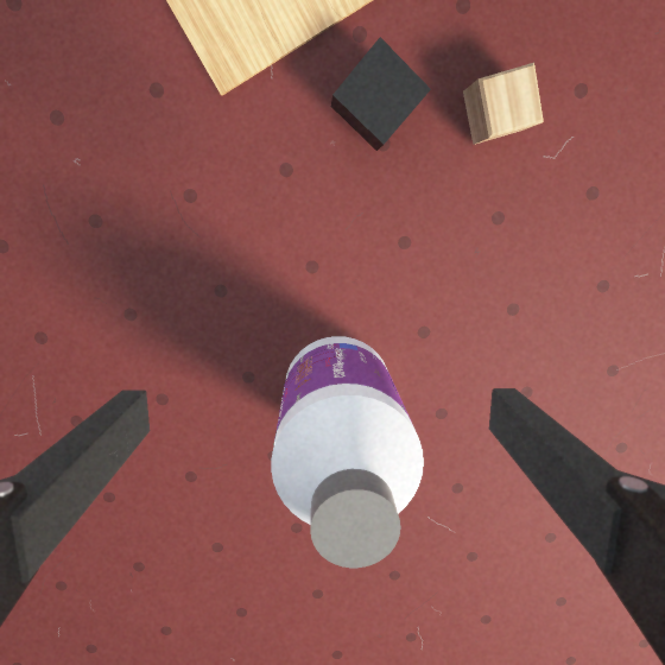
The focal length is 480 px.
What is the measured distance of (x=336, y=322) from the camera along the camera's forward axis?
0.910ft

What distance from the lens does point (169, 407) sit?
287mm

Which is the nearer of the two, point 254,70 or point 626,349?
point 254,70

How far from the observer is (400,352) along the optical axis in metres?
0.28

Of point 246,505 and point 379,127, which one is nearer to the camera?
point 379,127

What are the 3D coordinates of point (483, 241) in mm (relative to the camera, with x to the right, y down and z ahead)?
(85, -51, 269)

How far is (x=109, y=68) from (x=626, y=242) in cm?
29.3

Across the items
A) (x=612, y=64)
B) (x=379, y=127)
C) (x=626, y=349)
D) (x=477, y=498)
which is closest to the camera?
(x=379, y=127)

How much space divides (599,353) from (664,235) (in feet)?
0.24

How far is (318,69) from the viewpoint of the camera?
0.24 metres

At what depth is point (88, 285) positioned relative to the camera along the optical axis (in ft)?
0.88

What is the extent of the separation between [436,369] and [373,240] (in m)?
0.09

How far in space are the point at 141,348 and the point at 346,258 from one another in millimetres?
129

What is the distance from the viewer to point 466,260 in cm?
27.1

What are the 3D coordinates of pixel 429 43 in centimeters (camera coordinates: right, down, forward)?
(4.9, -14.7, 24.3)

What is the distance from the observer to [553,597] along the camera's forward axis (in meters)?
0.33

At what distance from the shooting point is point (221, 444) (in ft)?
0.96
